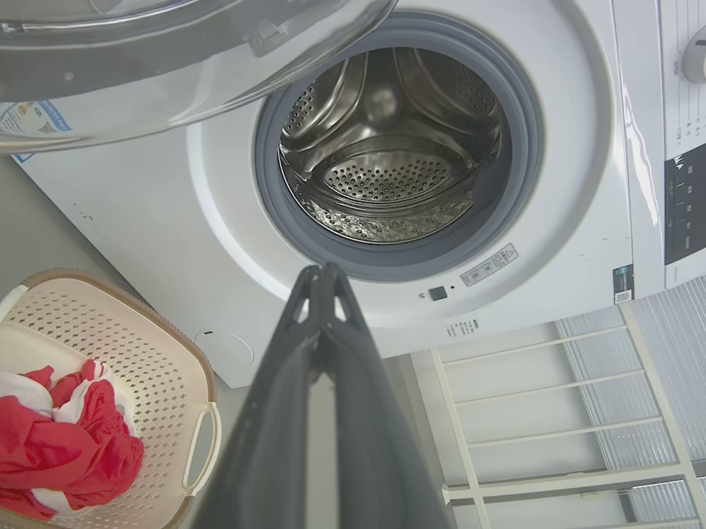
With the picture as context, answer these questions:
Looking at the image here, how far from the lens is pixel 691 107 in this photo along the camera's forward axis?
0.382 meters

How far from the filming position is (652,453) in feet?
5.077

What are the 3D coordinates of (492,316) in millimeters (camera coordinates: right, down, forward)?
(205, 76, 553)

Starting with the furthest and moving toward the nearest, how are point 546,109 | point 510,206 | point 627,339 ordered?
point 627,339 → point 510,206 → point 546,109

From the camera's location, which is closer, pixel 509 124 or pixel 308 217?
pixel 509 124

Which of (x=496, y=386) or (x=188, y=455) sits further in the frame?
(x=496, y=386)

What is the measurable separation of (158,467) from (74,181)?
404 millimetres

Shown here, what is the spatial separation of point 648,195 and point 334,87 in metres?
0.562

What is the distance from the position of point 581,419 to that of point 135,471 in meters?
1.863

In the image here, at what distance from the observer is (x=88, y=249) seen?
0.534 metres

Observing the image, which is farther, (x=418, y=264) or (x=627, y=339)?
(x=627, y=339)

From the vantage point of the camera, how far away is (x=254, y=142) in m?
0.438

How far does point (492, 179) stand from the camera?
0.471 meters

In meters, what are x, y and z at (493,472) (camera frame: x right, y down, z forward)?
(0.684, 1.024, 1.830)

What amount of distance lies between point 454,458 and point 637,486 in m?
0.764

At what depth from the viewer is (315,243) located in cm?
52.2

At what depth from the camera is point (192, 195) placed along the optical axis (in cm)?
46.2

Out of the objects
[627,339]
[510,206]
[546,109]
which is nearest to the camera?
[546,109]

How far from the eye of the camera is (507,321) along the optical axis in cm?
55.6

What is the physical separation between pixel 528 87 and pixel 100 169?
1.726 feet

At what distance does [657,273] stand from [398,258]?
343 mm

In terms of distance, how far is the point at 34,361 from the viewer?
0.418 metres

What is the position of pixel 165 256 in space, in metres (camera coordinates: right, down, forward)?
(-0.282, -0.013, 0.525)
